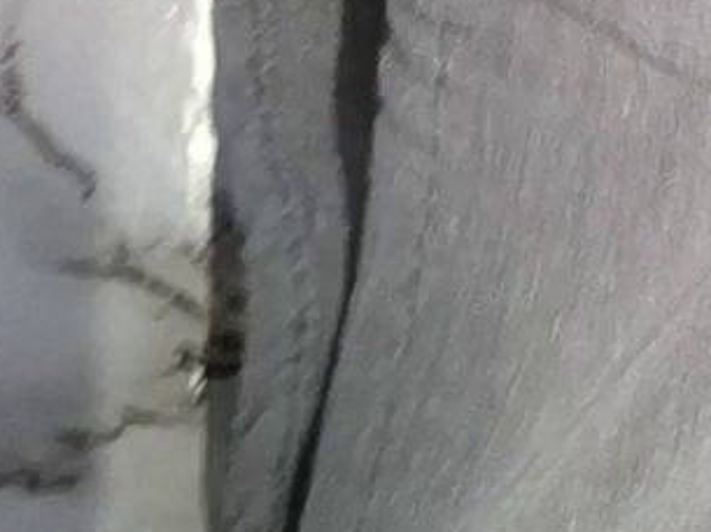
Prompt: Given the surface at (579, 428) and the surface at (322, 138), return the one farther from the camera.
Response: The surface at (579, 428)

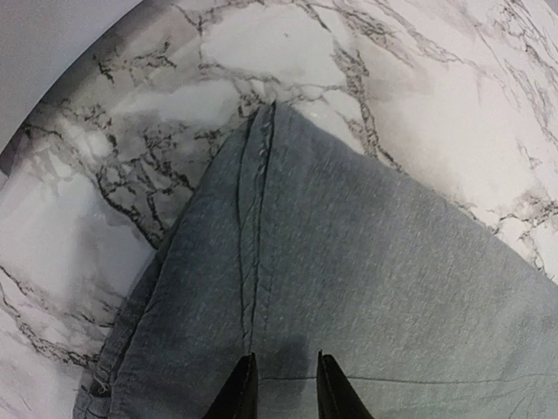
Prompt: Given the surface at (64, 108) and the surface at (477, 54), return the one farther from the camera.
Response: The surface at (477, 54)

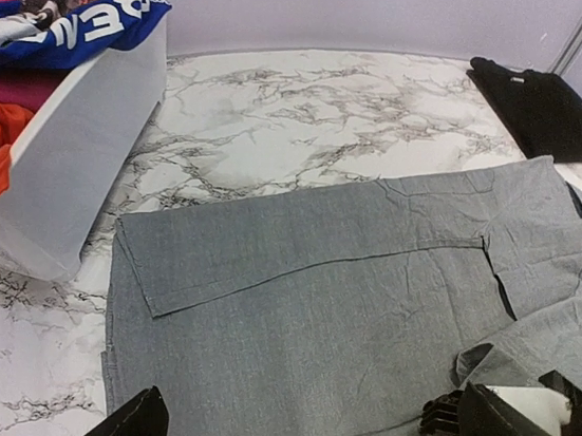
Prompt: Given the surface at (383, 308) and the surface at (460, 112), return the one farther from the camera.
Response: The surface at (460, 112)

